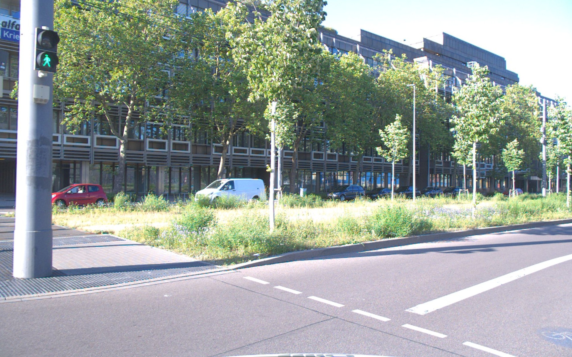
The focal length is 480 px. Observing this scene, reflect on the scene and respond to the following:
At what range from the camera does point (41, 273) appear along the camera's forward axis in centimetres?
662

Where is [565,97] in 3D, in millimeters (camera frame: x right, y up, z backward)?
(14266, 3897, -24990)

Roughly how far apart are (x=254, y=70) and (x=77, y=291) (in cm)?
650

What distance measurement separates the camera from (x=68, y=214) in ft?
52.5

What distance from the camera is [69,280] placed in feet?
21.6

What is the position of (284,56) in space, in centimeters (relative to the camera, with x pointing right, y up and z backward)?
(-13, 236, -1001)

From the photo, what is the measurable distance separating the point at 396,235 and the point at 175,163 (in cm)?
3904

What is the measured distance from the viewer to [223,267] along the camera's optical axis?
7.67m

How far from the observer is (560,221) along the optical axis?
19583mm

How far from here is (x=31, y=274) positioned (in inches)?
256

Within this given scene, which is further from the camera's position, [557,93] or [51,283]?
[557,93]

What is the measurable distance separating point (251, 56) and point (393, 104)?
1817 inches

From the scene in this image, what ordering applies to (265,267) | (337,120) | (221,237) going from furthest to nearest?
(337,120) > (221,237) > (265,267)

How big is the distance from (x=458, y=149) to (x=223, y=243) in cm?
3430

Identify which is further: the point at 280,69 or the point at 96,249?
the point at 280,69

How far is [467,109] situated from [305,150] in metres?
46.2

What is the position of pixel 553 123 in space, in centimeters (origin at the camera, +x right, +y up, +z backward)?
(1369, 262, -2504)

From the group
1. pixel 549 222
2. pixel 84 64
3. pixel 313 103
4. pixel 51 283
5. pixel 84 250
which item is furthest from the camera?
pixel 313 103

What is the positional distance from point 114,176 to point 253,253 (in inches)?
1684

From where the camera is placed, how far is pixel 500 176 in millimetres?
78654

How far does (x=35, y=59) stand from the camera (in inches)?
254

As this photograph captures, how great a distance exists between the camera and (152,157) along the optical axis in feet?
155

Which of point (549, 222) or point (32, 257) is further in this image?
point (549, 222)
